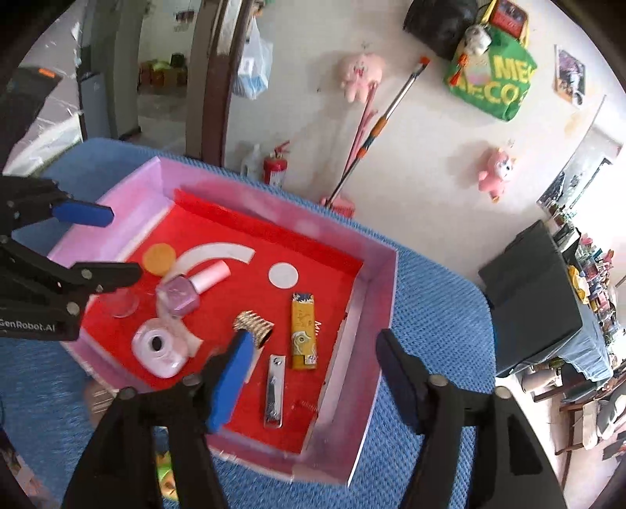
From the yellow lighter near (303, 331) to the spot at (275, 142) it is 118.1 cm.
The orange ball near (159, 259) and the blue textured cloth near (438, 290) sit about 36.3 cm from each other.
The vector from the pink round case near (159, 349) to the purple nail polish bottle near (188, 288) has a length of 6.4 cm.
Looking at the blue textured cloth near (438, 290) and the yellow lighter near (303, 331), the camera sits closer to the yellow lighter.
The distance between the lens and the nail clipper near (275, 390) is 18.2 cm.
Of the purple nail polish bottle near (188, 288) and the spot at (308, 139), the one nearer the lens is the purple nail polish bottle near (188, 288).
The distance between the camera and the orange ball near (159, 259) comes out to 21.1 cm.
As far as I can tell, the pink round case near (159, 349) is 15.8 cm from the camera.
